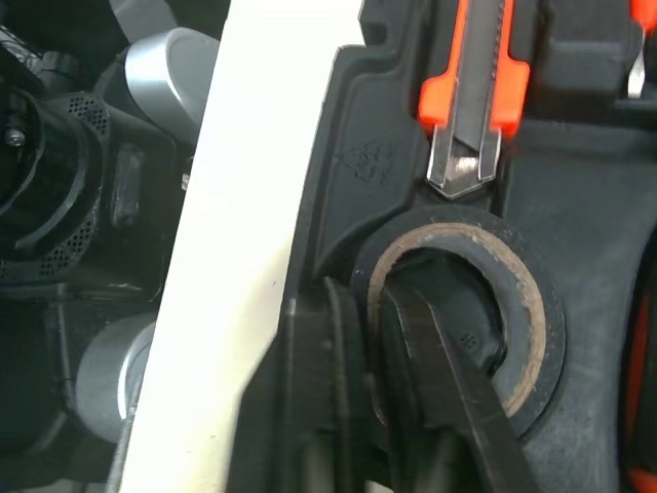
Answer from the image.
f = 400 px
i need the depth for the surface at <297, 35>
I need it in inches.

6.1 inches

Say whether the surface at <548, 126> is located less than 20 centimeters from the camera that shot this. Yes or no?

yes

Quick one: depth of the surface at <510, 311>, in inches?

3.7 inches

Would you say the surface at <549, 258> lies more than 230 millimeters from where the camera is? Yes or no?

no

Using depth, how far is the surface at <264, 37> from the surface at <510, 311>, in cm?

13.6 centimeters

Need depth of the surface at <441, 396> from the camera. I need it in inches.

2.4 inches

